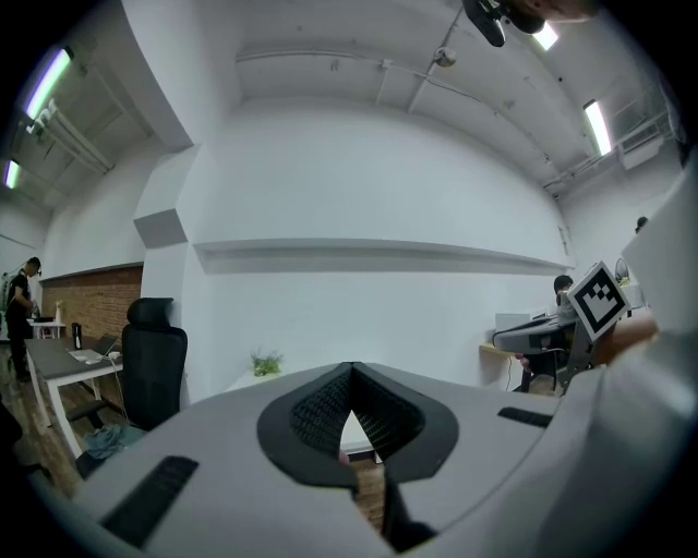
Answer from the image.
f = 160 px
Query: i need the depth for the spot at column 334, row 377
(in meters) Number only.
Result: 0.093
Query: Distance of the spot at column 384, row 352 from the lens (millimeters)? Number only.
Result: 959
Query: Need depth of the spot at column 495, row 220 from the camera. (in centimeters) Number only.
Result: 110.6
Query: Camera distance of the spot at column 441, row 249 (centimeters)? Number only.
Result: 106.5
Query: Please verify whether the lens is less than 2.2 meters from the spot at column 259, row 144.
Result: Yes
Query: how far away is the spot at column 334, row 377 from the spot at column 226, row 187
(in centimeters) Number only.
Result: 122.8
